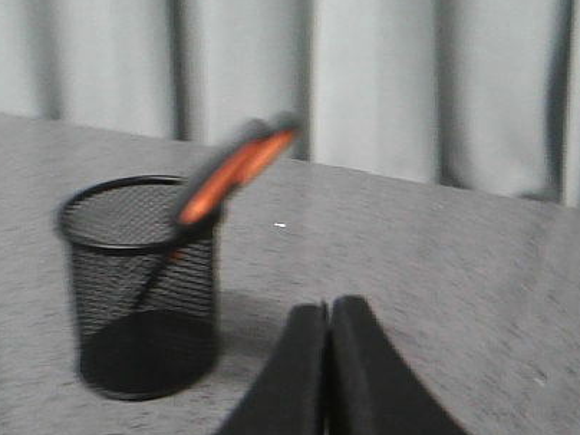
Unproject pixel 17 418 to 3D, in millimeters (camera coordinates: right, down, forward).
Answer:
(-141, 103, 387)

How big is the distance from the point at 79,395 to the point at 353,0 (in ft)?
1.338

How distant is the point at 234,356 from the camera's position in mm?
433

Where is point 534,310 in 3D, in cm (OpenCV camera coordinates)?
(16.6, 6.3, 47.7)

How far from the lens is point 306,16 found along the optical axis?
27.10 inches

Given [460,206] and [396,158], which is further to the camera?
[396,158]

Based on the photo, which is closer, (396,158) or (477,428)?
(477,428)

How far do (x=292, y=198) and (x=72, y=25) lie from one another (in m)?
0.339

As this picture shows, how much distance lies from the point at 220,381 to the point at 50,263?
0.184m

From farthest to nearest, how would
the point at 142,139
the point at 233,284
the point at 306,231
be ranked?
1. the point at 142,139
2. the point at 306,231
3. the point at 233,284

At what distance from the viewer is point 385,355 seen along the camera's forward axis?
0.093m

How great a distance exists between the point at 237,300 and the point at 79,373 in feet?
0.374

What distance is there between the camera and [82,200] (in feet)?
1.346

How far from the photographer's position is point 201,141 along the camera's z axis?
755mm

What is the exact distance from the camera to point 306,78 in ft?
2.334

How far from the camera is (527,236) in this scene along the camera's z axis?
0.569 meters

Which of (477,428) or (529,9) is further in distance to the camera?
(529,9)

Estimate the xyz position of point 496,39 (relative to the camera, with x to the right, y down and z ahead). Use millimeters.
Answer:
(191, -165, 635)

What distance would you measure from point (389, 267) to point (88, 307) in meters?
0.230

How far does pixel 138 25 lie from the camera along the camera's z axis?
71.0 cm

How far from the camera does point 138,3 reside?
0.700 metres

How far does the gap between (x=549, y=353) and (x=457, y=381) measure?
67mm

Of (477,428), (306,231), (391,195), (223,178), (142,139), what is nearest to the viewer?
(223,178)
